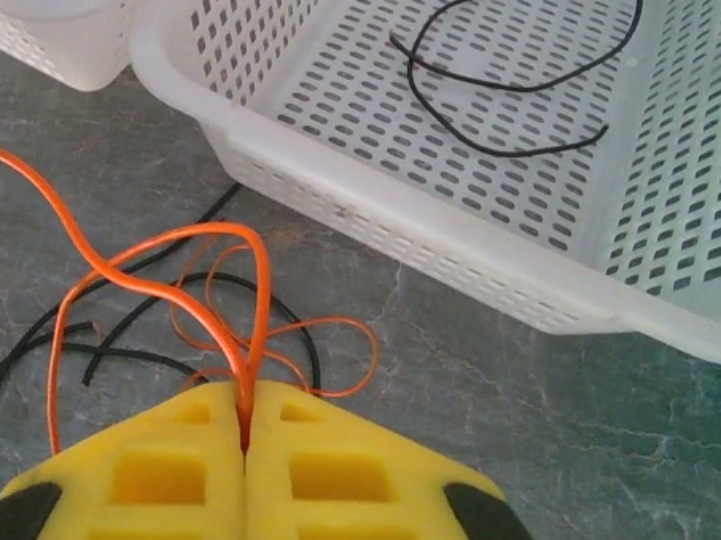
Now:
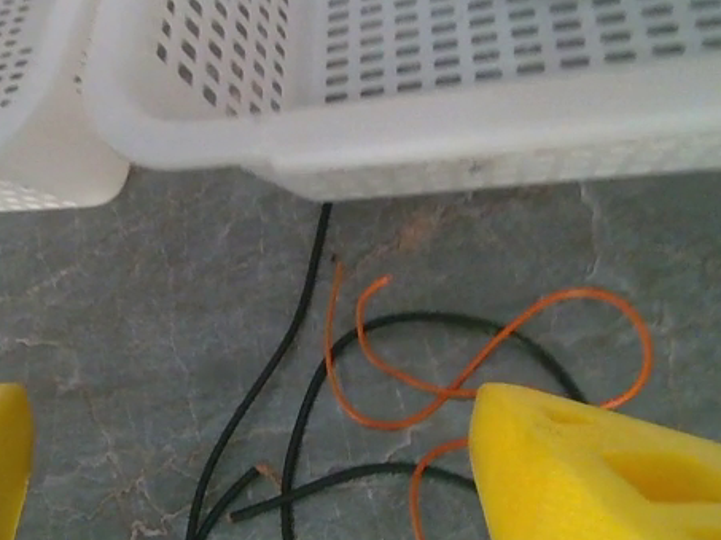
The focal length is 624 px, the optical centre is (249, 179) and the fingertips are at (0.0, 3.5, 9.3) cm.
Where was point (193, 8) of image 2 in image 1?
[231, 4]
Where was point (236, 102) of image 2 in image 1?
[220, 82]
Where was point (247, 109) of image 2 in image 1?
[225, 91]
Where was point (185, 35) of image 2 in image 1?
[216, 19]
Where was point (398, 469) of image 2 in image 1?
[185, 370]
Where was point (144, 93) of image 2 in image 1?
[170, 41]
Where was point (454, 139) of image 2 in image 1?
[342, 190]
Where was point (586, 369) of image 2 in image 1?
[332, 373]
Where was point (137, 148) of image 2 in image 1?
[148, 75]
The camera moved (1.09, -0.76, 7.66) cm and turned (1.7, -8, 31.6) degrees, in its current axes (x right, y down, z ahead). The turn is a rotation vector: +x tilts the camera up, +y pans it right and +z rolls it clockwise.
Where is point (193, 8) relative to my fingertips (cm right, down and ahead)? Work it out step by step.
Same point in image 1: (231, 4)
Lens distortion: small
Without the rotation = (231, 4) rotated by (-1.7, 8, -31.6) degrees = (230, 35)
Parallax in x = 230 - 193 = 37 px
Pixels from centre = 230 - 249 = -19 px
Depth = (focal length * move right - pixels from centre * move ahead) / parallax = (624 * 1.09 - (-19) * 7.66) / 37 = (680.16 - (-145.54)) / 37 = 825.7 / 37 = 22.3 cm
Right of the camera = (x - centre x) * depth / focal length = (193 - 249) * 22.3 / 624 = -2.0 cm
Down from the camera = (y - centre y) * depth / focal length = (8 - 179) * 22.3 / 624 = -6.1 cm
From the fingertips = (right, down, depth) - fingertips = (-2.0, -6.1, 22.3) - (0.0, 3.5, 9.3) = (-2.0, -9.6, 13.0) cm
Would the fingertips close on that exact spot? no
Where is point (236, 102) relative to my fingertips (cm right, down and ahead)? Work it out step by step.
Same point in image 1: (220, 82)
Lens distortion: small
Without the rotation = (220, 82) rotated by (-1.7, 8, -31.6) degrees = (261, 106)
Parallax in x = 261 - 236 = 25 px
Pixels from centre = 261 - 249 = 12 px
Depth = (focal length * move right - pixels from centre * move ahead) / parallax = (624 * 1.09 - 12 * 7.66) / 25 = (680.16 - 91.92) / 25 = 588.24 / 25 = 23.5 cm
Right of the camera = (x - centre x) * depth / focal length = (236 - 249) * 23.5 / 624 = -0.5 cm
Down from the camera = (y - centre y) * depth / focal length = (102 - 179) * 23.5 / 624 = -2.9 cm
From the fingertips = (right, down, depth) - fingertips = (-0.5, -2.9, 23.5) - (0.0, 3.5, 9.3) = (-0.5, -6.4, 14.2) cm
Would the fingertips close on that exact spot? no
